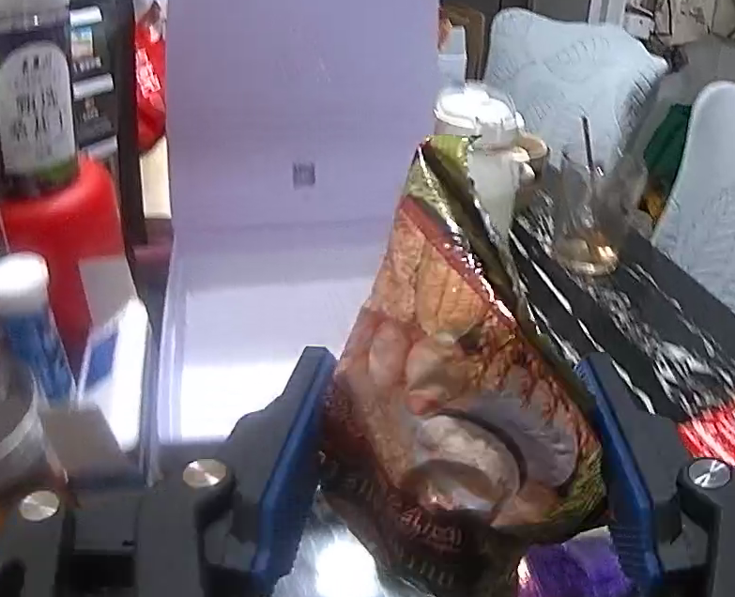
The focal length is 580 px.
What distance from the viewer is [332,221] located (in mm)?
479

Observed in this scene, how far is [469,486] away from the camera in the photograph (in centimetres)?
8.3

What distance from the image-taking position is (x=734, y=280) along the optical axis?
535 millimetres

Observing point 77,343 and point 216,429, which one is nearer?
point 77,343

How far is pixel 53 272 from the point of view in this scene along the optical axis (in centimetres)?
29.5

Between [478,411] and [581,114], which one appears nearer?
[478,411]

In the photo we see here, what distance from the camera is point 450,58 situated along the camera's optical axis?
2.932 feet

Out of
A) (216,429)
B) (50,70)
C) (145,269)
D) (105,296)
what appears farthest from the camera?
(145,269)

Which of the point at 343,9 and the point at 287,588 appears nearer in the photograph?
the point at 287,588

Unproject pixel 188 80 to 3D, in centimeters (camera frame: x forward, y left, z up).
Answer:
(41.0, 14.4, 16.3)

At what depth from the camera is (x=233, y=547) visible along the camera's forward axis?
76 millimetres

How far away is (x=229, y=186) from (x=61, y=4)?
0.22 meters

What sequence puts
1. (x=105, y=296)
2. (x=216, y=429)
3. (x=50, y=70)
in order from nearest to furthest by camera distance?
(x=50, y=70) → (x=105, y=296) → (x=216, y=429)

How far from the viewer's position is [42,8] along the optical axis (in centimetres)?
23.6

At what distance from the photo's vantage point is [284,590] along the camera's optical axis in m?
0.28

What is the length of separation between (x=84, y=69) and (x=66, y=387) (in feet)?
0.78

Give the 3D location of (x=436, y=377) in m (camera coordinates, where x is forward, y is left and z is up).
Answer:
(0.084, -0.010, -0.012)

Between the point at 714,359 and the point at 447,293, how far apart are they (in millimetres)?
452

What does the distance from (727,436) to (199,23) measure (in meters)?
0.50

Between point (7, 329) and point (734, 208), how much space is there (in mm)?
655

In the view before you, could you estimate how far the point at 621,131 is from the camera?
68.0 cm

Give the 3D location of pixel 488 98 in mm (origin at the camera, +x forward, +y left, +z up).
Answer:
(490, -108, 181)
